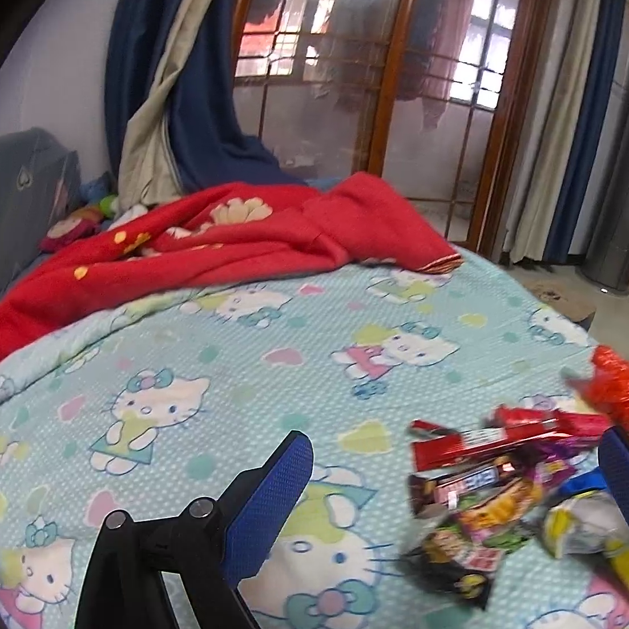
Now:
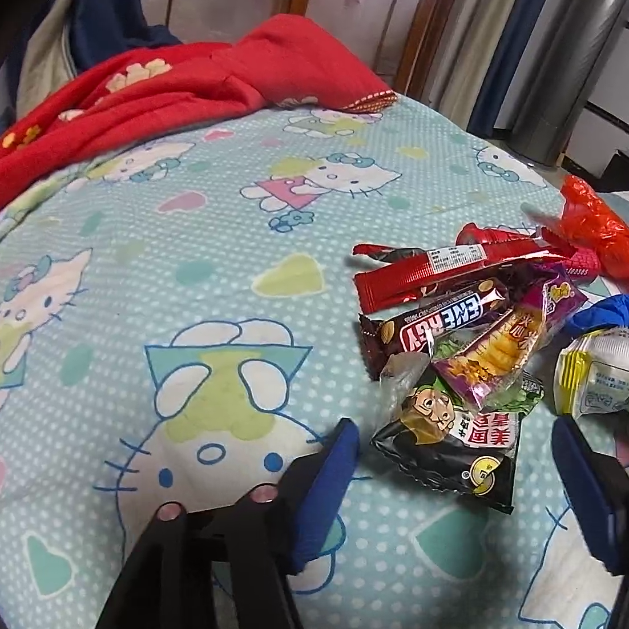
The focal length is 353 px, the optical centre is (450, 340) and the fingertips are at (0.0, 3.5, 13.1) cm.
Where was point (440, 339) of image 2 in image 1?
[464, 496]
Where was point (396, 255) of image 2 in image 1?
[442, 432]
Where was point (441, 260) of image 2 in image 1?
[472, 439]
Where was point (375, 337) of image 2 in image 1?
[420, 489]
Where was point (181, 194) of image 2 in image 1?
[283, 348]
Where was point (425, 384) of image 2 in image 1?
[445, 526]
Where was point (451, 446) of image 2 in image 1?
[452, 566]
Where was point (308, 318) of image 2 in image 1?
[376, 470]
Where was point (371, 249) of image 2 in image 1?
[425, 425]
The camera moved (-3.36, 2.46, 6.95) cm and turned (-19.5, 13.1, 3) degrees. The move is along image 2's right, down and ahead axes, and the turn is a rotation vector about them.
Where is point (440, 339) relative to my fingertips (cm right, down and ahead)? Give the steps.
Same point in image 1: (464, 496)
Lens distortion: small
Corrected for the turn = (464, 496) rotated by (19.5, -13.1, -3) degrees = (389, 369)
Parallax in x = 389 - 440 = -51 px
Pixels from centre = 389 - 450 = -61 px
Depth = (focal length * move right - pixels from centre * move ahead) / parallax = (353 * (-3.36) - (-61) * 6.95) / (-51) = (-1186.08 - (-423.95)) / (-51) = -762.13 / (-51) = 14.9 cm
Right of the camera = (x - centre x) * depth / focal length = (440 - 450) * 14.9 / 353 = -0.4 cm
Down from the camera = (y - centre y) * depth / focal length = (339 - 340) * 14.9 / 353 = 0.0 cm
Offset = (right, down, depth) - fingertips = (-0.4, 0.0, 14.9) - (0.0, 3.5, 13.1) = (-0.4, -3.5, 1.8) cm
Is that point where the fingertips would close? no
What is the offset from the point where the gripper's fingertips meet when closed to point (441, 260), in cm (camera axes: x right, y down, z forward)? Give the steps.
Same point in image 1: (472, 439)
Lens distortion: too large to triangulate
Estimated depth ~ 16.3 cm
Right of the camera = (x - centre x) * depth / focal length = (441 - 450) * 16.3 / 353 = -0.4 cm
Down from the camera = (y - centre y) * depth / focal length = (260 - 340) * 16.3 / 353 = -3.7 cm
Offset = (right, down, depth) - fingertips = (-0.4, -3.7, 16.3) - (0.0, 3.5, 13.1) = (-0.4, -7.2, 3.2) cm
Is that point where the fingertips would close? no
